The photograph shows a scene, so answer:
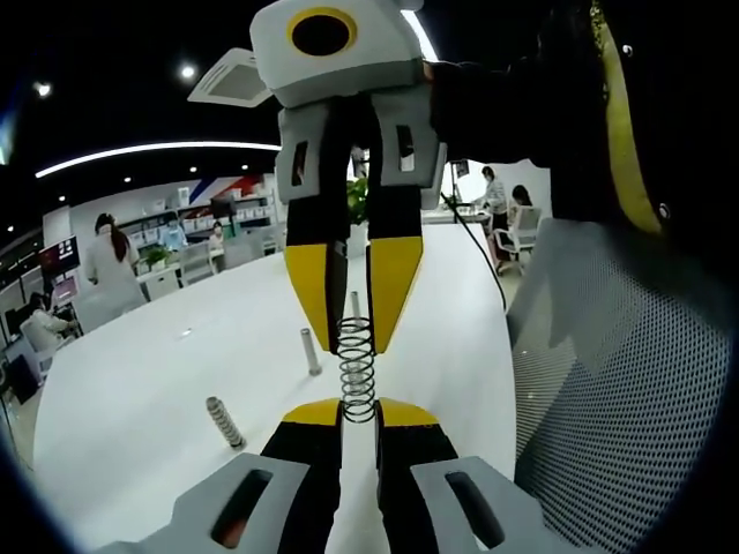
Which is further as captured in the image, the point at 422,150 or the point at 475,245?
the point at 475,245

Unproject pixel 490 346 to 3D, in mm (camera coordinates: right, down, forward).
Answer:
(159, 76, 273)

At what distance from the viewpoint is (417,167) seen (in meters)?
0.093

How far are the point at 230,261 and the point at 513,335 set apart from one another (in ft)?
10.745

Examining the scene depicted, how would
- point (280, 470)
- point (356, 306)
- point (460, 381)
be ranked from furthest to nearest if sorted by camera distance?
point (356, 306) → point (460, 381) → point (280, 470)

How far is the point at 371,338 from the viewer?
9.9 centimetres

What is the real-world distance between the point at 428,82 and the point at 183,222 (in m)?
5.800

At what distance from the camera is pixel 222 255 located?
2892mm

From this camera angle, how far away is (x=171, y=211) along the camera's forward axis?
384.9 cm

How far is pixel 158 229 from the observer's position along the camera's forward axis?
11.974 ft

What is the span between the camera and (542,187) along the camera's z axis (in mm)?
3255

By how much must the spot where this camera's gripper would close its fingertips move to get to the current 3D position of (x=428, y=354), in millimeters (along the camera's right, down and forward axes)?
(75, 25, 167)

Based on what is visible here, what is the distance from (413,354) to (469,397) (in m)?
0.098

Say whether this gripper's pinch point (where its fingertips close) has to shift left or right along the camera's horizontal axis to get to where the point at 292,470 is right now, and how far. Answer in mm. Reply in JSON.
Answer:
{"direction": "left", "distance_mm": 23}

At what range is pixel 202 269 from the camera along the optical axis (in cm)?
262.3

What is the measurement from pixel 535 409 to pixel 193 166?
649.3 cm

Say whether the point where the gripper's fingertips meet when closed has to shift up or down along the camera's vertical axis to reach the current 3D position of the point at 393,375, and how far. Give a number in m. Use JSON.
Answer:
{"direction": "down", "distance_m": 0.040}

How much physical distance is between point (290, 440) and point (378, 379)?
199 millimetres

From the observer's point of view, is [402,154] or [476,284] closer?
[402,154]

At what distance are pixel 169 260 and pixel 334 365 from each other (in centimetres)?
359.1

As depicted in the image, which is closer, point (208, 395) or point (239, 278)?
point (208, 395)

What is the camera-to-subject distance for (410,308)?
422 millimetres

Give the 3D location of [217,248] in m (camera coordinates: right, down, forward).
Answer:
(-1.987, -0.512, 2.864)

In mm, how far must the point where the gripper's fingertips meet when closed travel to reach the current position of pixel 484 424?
126

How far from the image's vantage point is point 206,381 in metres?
0.262

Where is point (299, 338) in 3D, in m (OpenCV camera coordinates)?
(-0.100, 0.081, 0.363)

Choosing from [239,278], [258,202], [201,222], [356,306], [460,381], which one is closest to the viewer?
[460,381]
